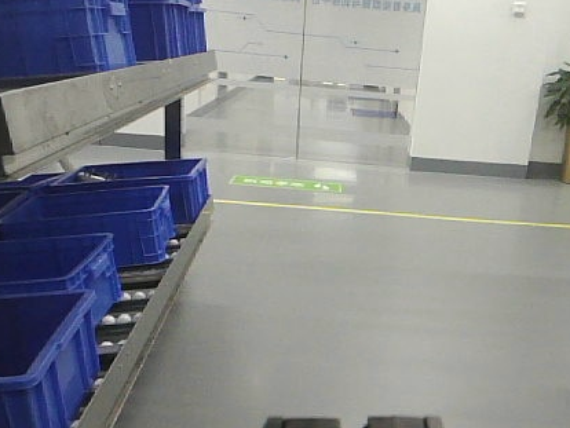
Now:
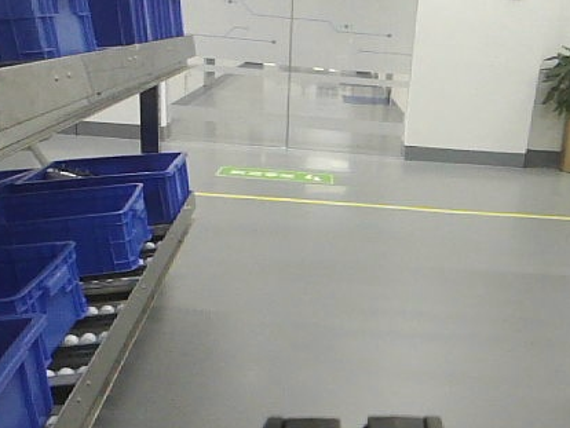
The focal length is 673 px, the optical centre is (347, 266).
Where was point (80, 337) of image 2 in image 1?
[117, 318]
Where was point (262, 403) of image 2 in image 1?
[275, 388]
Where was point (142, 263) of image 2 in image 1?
[168, 257]
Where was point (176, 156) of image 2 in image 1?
[197, 161]
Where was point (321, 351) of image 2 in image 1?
[330, 342]
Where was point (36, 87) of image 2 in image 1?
[96, 94]
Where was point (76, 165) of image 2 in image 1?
[105, 170]
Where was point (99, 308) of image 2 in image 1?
[132, 294]
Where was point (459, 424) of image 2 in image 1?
[456, 407]
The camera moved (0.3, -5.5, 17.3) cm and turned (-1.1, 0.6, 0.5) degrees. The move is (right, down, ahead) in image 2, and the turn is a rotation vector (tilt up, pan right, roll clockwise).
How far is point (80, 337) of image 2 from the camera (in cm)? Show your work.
Match in image 1: (117, 318)
Lens distortion: small
Corrected for the turn = (117, 318) rotated by (1.1, -0.6, -0.5) degrees = (110, 307)
Shift in x = 110 − 80 = 30 px
Pixels from centre = 110 − 347 = -237 px
Depth = (focal length × move right − pixels from centre × move ahead) ÷ shift = (673 × 0.3 − (-237) × 17.3) ÷ 30 = (201.9 − (-4100.1)) ÷ 30 = 4302 ÷ 30 = 143.4 cm
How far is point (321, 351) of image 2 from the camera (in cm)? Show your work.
Match in image 1: (330, 342)
Lens distortion: small
Corrected for the turn = (330, 342) rotated by (1.1, -0.6, -0.5) degrees = (324, 329)
Shift in y = 329 − 351 = -22 px
Pixels from centre = 329 − 266 = 63 px
Depth = (focal length × move down − pixels from centre × move ahead) ÷ shift = (673 × (-5.5) − 63 × 17.3) ÷ (-22) = (-3701.5 − 1089.9) ÷ (-22) = -4791.4 ÷ (-22) = 217.8 cm
